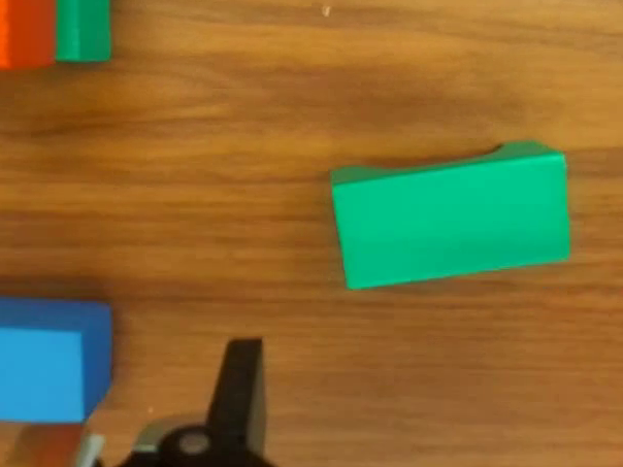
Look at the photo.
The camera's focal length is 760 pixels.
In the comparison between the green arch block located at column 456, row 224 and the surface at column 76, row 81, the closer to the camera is the green arch block located at column 456, row 224.
